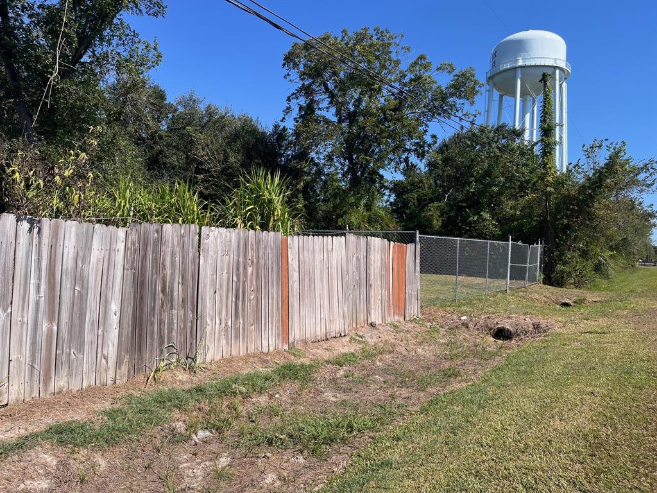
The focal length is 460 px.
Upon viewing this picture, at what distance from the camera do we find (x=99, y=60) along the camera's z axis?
12.8 metres

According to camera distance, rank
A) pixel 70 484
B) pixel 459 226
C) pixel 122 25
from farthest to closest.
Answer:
pixel 459 226, pixel 122 25, pixel 70 484

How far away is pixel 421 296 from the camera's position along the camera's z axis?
12547 millimetres

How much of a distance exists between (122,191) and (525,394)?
559 cm

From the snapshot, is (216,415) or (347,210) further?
(347,210)

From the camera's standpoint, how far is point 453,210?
88.0 feet

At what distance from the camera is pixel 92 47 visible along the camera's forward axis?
41.7 ft

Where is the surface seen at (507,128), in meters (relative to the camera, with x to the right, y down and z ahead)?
(10.96, -7.22, 28.48)

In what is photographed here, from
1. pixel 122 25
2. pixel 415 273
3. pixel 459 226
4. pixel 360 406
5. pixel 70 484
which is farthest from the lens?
pixel 459 226

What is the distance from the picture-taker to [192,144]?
76.0 ft

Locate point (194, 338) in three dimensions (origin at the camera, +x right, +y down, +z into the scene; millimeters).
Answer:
(-1524, 1044, 5266)

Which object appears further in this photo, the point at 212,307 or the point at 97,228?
the point at 212,307

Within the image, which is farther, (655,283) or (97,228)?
(655,283)

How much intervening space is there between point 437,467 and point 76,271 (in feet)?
11.4

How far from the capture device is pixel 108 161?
12539mm

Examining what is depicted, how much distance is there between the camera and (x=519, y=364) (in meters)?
6.47

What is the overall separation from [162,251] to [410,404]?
3185 mm

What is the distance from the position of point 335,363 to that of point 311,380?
758 mm

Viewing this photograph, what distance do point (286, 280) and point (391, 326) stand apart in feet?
9.90

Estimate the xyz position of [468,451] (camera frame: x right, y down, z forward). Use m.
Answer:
(1.06, 1.55, 3.51)

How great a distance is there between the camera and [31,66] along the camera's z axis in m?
11.9

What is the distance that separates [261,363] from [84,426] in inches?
92.7

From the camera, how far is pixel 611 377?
5.23 m
